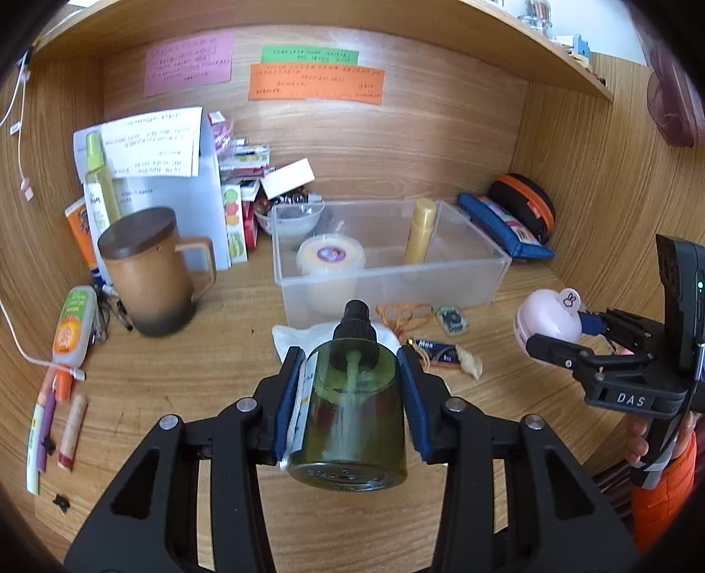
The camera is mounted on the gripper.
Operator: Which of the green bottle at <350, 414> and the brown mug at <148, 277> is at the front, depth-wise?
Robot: the green bottle
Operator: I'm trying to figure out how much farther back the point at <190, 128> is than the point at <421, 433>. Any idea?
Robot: approx. 12 cm
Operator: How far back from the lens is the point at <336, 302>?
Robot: approx. 25 cm
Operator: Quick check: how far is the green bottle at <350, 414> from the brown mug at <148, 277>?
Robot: approx. 22 cm
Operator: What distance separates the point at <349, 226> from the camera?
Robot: approx. 37 cm
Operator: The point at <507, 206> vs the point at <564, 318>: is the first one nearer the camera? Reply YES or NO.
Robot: NO
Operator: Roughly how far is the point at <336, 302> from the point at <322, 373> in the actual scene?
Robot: approx. 15 cm
